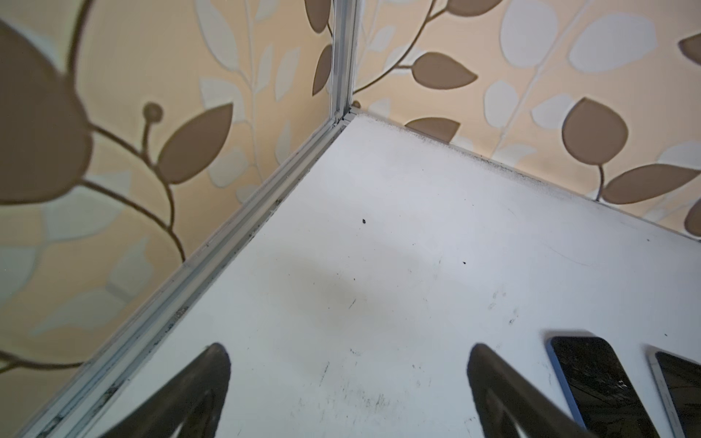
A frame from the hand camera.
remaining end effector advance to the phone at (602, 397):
7.7 centimetres
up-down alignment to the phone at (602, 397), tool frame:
down by 16.7 centimetres
